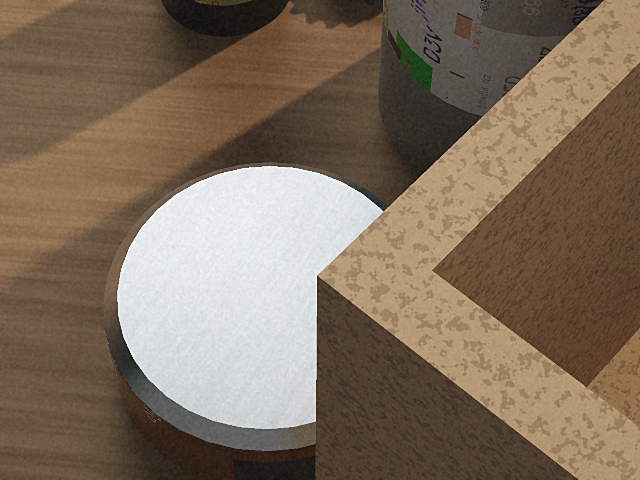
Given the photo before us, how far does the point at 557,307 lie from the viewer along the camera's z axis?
333mm

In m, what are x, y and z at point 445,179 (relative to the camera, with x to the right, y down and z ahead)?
(0.020, -0.010, 0.255)

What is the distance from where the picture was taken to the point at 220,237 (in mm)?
407

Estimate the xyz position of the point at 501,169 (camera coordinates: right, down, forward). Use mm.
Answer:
(30, -12, 256)

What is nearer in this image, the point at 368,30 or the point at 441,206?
the point at 441,206

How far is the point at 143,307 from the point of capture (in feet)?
1.300

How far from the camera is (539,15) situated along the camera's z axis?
15.07 inches

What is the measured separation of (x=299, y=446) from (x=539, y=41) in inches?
4.61

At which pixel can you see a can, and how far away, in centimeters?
(230, 316), 39.5 centimeters

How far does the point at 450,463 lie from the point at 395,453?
0.017 metres

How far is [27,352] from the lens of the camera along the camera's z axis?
429 mm

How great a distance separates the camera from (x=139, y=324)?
394mm

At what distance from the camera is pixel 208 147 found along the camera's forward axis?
0.465 metres

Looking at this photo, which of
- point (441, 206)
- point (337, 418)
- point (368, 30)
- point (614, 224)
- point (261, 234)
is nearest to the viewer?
point (441, 206)

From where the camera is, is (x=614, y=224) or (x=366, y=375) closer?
(x=366, y=375)

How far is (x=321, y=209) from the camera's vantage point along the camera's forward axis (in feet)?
1.351

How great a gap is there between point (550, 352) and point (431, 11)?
0.098m
